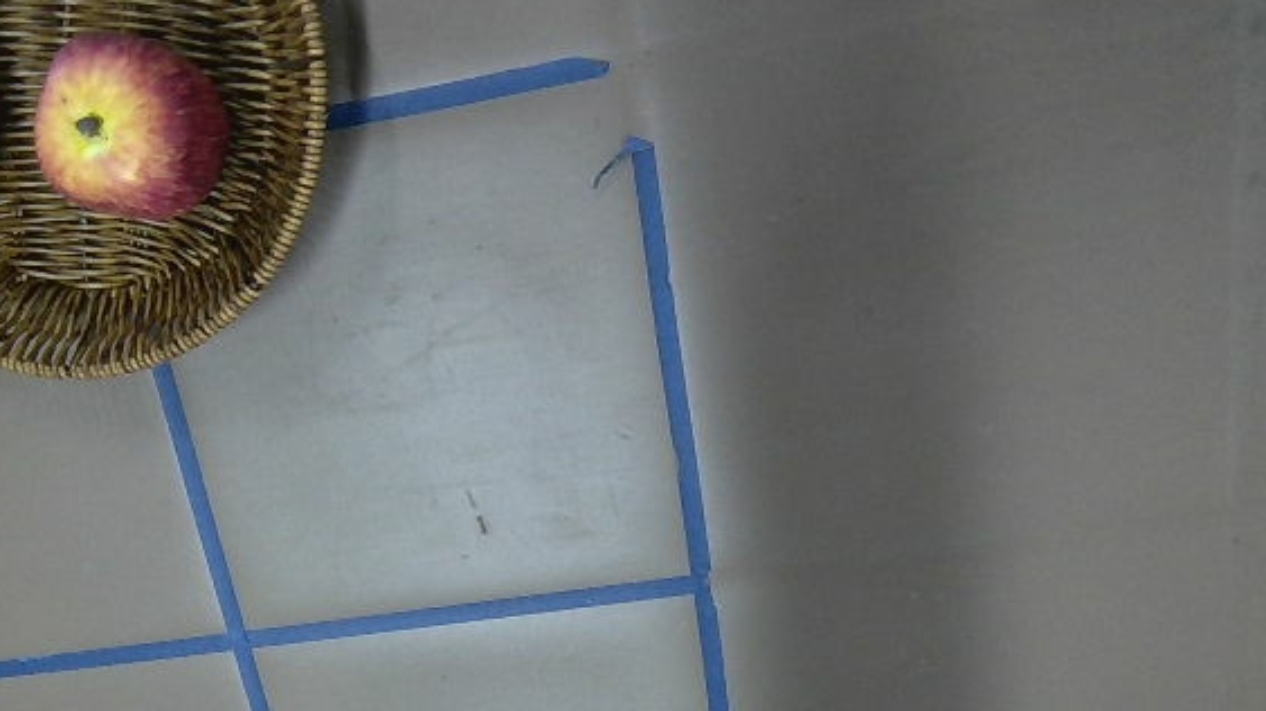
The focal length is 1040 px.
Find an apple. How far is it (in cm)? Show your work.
Pixel: (133, 129)
Edges: (112, 211), (152, 38)
Size in pixels = sqrt((152 - 112)**2 + (211 - 38)**2) = 178 px
Physical size ~ 6.8 cm
Distance = focal length * physical size / size in pixels = 1040 * 6.8 / 178 = 39.7 cm
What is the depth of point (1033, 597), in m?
0.494
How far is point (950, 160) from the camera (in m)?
0.437
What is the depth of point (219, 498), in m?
0.511
